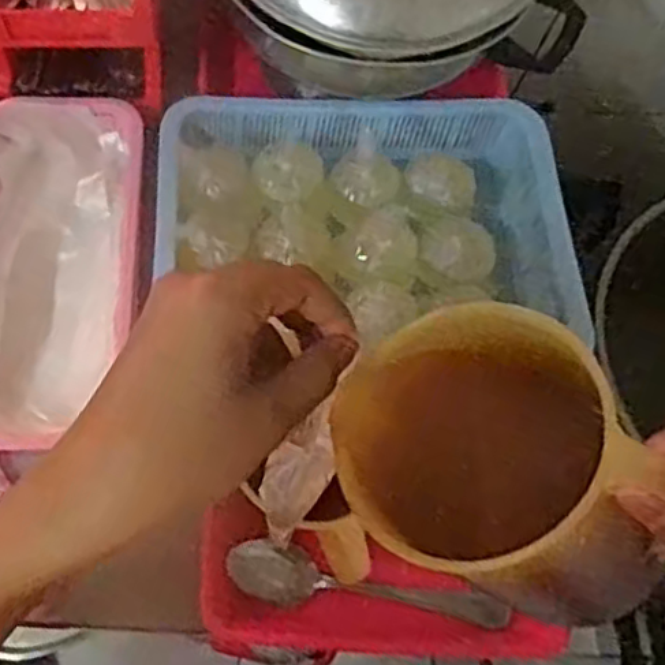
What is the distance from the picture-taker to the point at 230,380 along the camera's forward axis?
28.8cm

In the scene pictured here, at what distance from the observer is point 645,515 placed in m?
0.281

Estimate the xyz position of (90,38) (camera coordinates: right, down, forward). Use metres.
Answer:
(-0.167, -0.205, 0.522)

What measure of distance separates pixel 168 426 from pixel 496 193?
472 mm

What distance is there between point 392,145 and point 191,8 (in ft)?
0.680

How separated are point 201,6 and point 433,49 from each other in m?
0.221

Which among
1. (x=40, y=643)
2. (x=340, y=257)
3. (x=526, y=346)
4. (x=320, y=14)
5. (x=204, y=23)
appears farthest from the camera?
(x=40, y=643)

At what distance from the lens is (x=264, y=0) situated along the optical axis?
537 mm

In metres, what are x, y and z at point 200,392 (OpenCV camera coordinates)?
(-0.047, 0.021, 0.284)

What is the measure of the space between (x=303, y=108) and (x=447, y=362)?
14.32 inches

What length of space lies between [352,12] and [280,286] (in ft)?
0.969

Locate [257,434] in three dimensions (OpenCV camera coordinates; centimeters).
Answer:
(-2.8, 3.6, 29.8)

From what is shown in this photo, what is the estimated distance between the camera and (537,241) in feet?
2.137

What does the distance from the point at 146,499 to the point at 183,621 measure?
32.5 centimetres

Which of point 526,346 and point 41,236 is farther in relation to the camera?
point 41,236

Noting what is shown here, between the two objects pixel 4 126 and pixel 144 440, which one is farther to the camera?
pixel 4 126

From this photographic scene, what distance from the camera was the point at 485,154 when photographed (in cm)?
68.5

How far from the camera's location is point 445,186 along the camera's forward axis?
1.989 ft

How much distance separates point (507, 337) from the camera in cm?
33.2

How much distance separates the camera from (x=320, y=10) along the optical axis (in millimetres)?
529

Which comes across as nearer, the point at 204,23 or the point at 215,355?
the point at 215,355

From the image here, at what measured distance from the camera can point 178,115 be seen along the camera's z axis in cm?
61.2

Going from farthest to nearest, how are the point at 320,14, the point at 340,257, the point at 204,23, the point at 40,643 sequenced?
1. the point at 40,643
2. the point at 204,23
3. the point at 340,257
4. the point at 320,14
